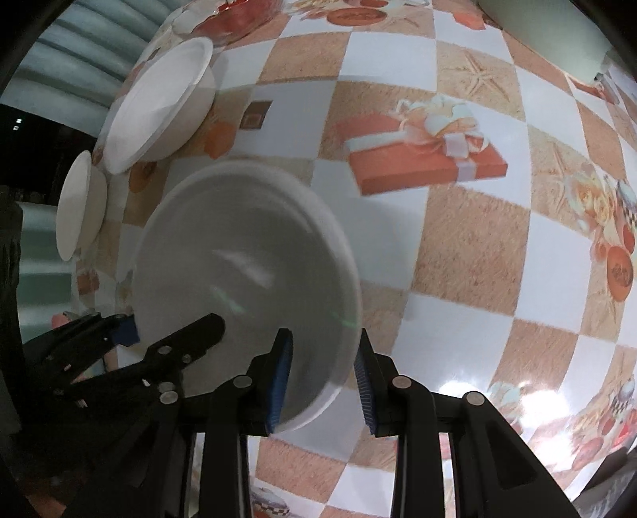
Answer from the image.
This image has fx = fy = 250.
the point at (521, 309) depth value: 5.2 inches.
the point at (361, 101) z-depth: 6.4 inches.
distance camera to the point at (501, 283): 5.4 inches.
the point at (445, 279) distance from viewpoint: 5.9 inches.
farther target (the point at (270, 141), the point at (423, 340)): The point at (270, 141).
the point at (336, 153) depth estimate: 6.7 inches.
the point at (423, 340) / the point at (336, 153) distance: 5.9 inches.
